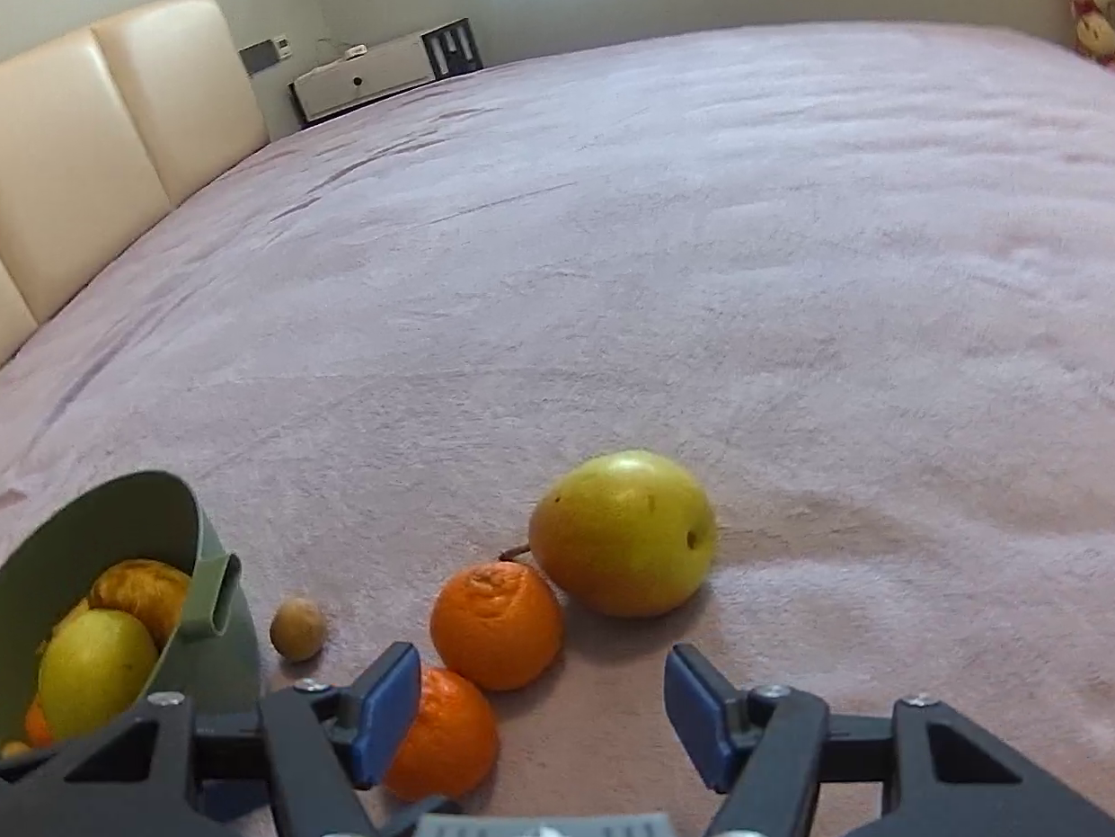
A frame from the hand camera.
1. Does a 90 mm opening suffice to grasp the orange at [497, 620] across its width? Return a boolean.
true
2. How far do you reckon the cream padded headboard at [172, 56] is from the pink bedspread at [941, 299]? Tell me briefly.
Close to 1698 mm.
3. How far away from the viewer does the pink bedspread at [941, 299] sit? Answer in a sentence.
Its depth is about 329 mm.
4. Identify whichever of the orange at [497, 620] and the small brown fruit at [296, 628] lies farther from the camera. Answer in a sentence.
That's the small brown fruit.
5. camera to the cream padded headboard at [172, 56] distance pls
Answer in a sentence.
Its depth is about 1175 mm.
